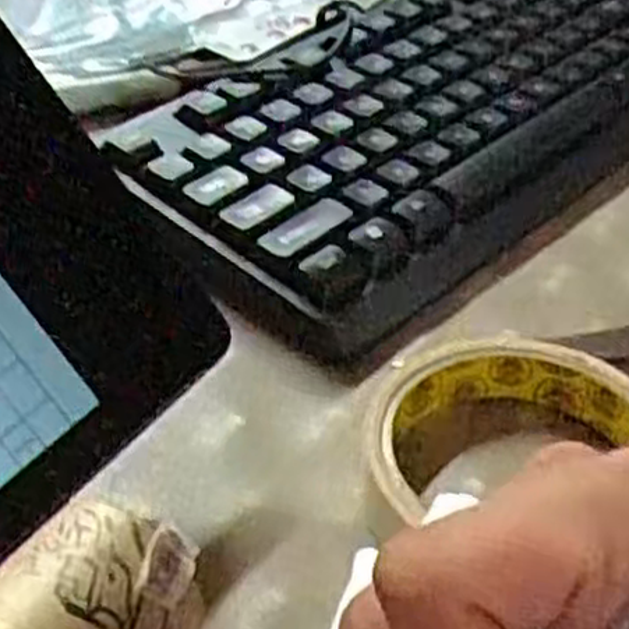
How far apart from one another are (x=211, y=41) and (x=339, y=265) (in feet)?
0.636

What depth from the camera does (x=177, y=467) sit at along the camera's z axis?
0.299m

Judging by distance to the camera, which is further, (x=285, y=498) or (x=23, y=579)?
(x=285, y=498)

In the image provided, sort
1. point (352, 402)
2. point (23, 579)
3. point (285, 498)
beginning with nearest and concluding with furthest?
1. point (23, 579)
2. point (285, 498)
3. point (352, 402)

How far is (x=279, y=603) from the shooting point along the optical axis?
265 mm

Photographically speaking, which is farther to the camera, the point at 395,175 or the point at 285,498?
the point at 395,175

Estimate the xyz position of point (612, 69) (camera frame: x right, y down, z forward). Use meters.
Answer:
(0.134, -0.110, 0.463)

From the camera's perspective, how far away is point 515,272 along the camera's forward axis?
1.250 ft

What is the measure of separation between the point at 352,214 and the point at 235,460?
0.103 meters

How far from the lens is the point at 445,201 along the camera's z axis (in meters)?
0.376

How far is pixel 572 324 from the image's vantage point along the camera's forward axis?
366 mm

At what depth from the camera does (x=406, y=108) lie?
418 millimetres

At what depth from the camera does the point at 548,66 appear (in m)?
0.458

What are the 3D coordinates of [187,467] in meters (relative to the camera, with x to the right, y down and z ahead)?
(-0.037, 0.044, 0.301)

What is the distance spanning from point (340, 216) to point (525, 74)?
14.1 cm

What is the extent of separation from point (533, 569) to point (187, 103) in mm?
295

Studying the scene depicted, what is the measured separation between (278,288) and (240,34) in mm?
200

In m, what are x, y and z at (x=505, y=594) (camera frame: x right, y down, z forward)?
(0.029, 0.042, 0.156)

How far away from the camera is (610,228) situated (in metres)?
0.406

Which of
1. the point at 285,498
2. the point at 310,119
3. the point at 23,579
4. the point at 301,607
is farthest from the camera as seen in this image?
the point at 310,119

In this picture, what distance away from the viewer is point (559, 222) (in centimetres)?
40.6

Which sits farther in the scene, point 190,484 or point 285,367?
point 285,367

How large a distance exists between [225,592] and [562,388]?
4.87 inches
